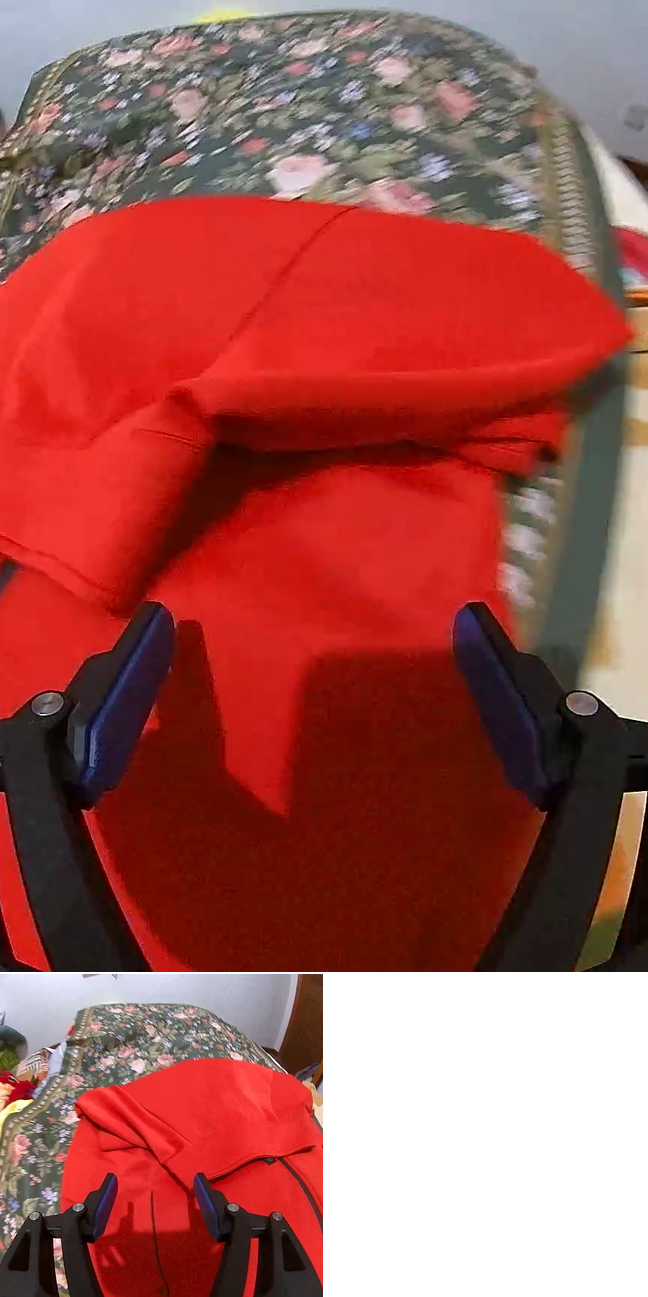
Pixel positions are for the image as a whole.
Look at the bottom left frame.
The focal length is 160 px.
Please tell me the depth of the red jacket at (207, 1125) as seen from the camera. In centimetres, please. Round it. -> 20 cm from the camera.
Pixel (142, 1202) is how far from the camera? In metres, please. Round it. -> Approximately 0.17 m.
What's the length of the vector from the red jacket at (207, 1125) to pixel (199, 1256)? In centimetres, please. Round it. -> Approximately 16 cm.
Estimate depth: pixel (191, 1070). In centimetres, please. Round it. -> The depth is 26 cm.
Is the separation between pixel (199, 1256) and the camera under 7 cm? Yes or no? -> No
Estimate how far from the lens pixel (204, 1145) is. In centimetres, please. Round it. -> Depth: 18 cm.
